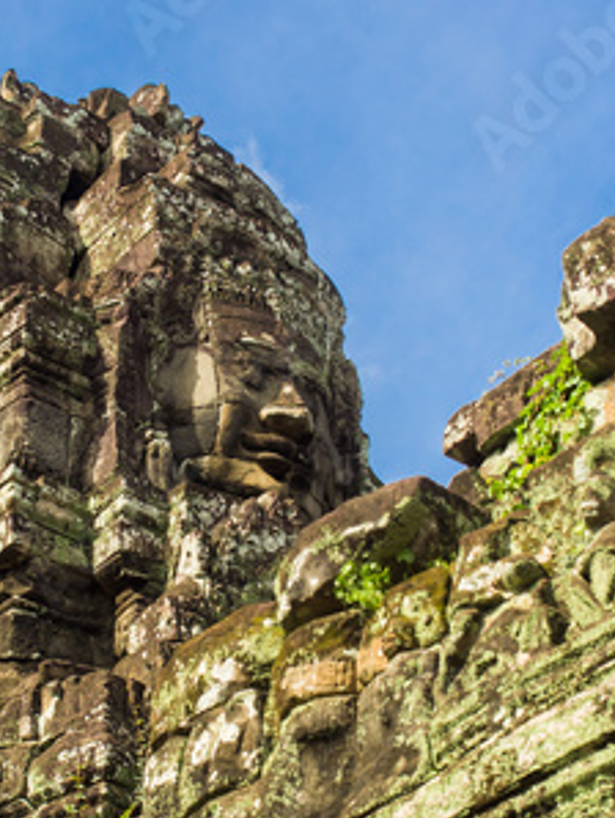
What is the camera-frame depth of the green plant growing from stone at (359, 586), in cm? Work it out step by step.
Opposite edges: (333, 584), (391, 584)
Real size across the view ≈ 21.1 cm
Size in pixels = 391 - 333 = 58 px
Focal length ≈ 1590 px
Depth = focal length · real size / size in pixels = 1590 · 21.1 / 58 = 578.4 cm
